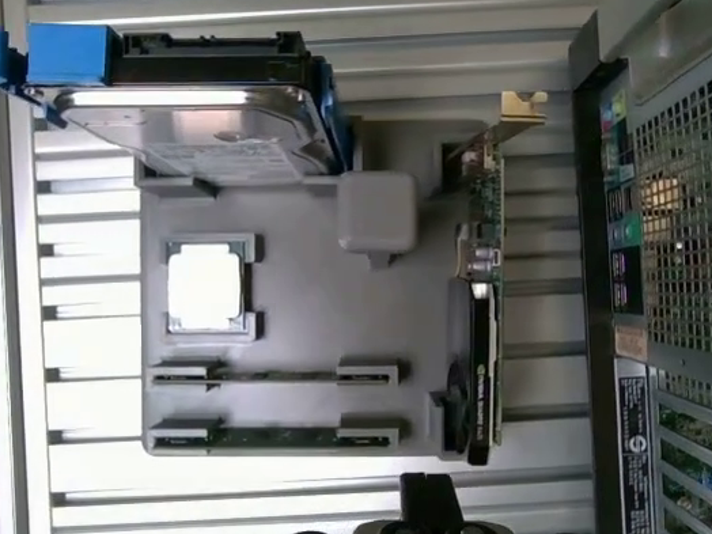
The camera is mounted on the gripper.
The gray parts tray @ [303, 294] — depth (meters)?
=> About 0.333 meters.
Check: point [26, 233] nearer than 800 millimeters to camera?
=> Yes.
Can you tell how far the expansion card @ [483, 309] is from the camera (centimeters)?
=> About 25.4 centimeters.
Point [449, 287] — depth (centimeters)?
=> About 29.9 centimeters.
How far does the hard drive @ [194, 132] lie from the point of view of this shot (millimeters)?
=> About 223 millimeters.
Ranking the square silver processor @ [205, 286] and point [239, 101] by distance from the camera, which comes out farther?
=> The square silver processor @ [205, 286].
